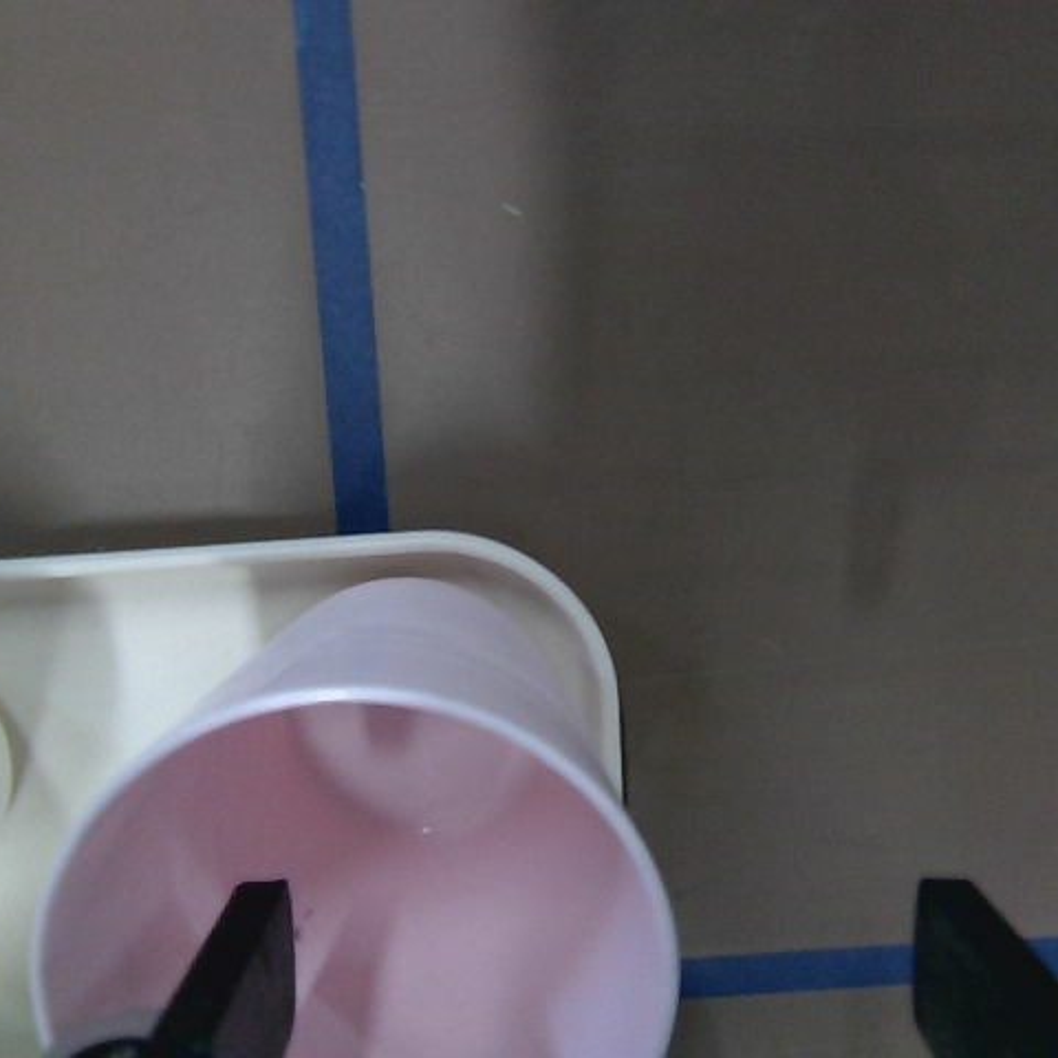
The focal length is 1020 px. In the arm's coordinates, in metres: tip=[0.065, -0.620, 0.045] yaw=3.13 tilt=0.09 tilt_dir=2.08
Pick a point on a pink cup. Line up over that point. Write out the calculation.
Pink cup: pixel (378, 862)
Spot straight below the gripper: (613, 900)
Gap right in the picture ≈ -0.041 m
Gap up in the picture ≈ -0.010 m (measured in the arm's xy plane; from this camera angle, the point appears above the landing spot)
Picture right, in the arm's axes = (cos(yaw), sin(yaw)) = (cos(3.13), sin(3.13)) = (-1.000, 0.012)
Picture up, in the arm's axes = (-sin(yaw), cos(yaw)) = (-0.012, -1.000)
Move = gap right * picture right + gap up * picture up = -0.041 * (-1.000, 0.012) + (-0.010) * (-0.012, -1.000) = (0.041, 0.010) m
Target = tip + move = (0.065, -0.620) + (0.041, 0.010) = (0.106, -0.610) m
Distance to move = sqrt(0.041^2 + 0.010^2) = 0.042 m
Lined up before moving (within 0.02 m)? 0.042 >= 0.02, so no
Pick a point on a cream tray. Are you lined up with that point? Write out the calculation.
Cream tray: pixel (510, 578)
Spot straight below the gripper: (613, 900)
Gap right in the picture ≈ -0.014 m
Gap up in the picture ≈ 0.042 m
Picture right, in the arm's axes = (cos(yaw), sin(yaw)) = (cos(3.13), sin(3.13)) = (-1.000, 0.012)
Picture up, in the arm's axes = (-sin(yaw), cos(yaw)) = (-0.012, -1.000)
Move = gap right * picture right + gap up * picture up = -0.014 * (-1.000, 0.012) + 0.042 * (-0.012, -1.000) = (0.013, -0.042) m
Target = tip + move = (0.065, -0.620) + (0.013, -0.042) = (0.078, -0.662) m
Distance to move = sqrt(0.013^2 + (-0.042)^2) = 0.044 m
Lined up (within 0.02 m)? 0.044 >= 0.02, so no
